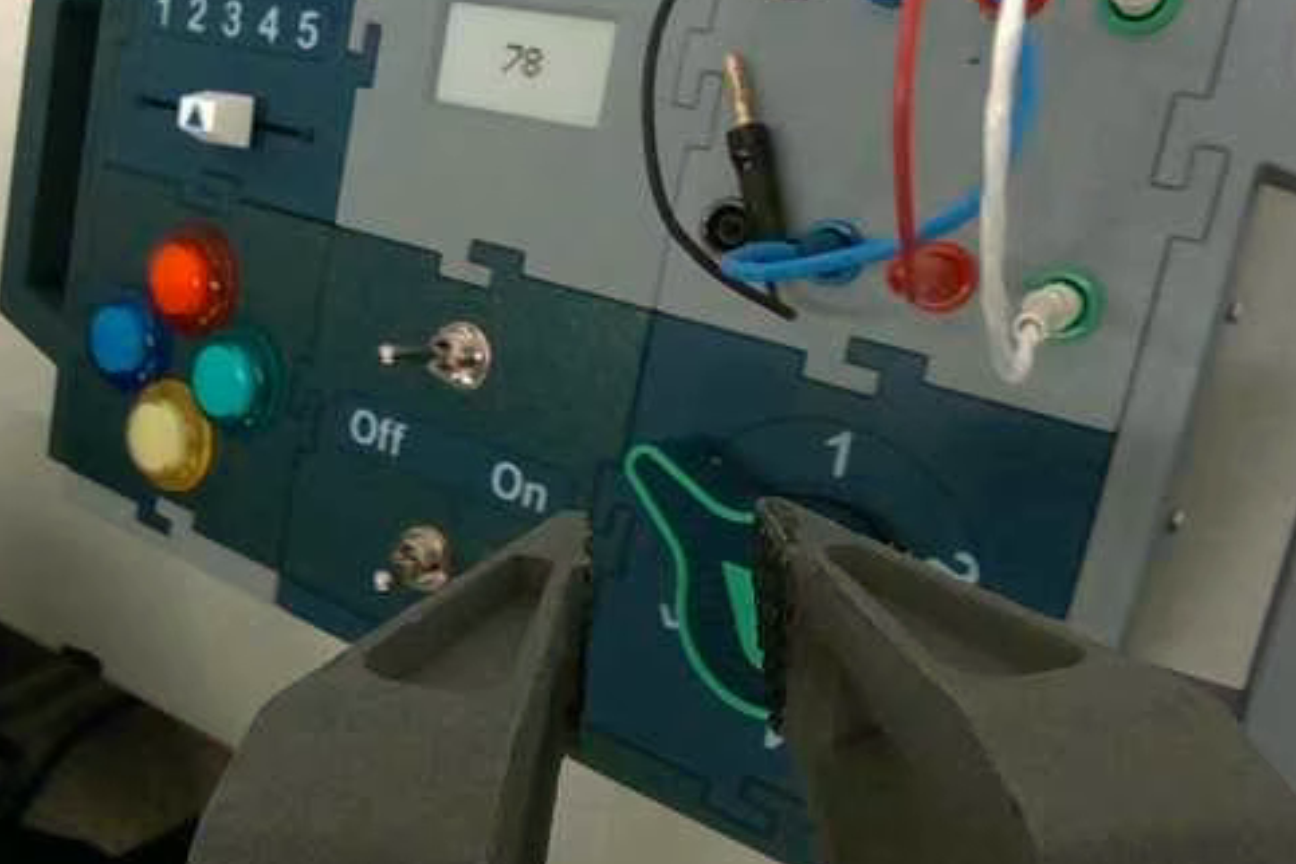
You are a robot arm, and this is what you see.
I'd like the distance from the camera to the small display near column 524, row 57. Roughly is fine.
27 centimeters
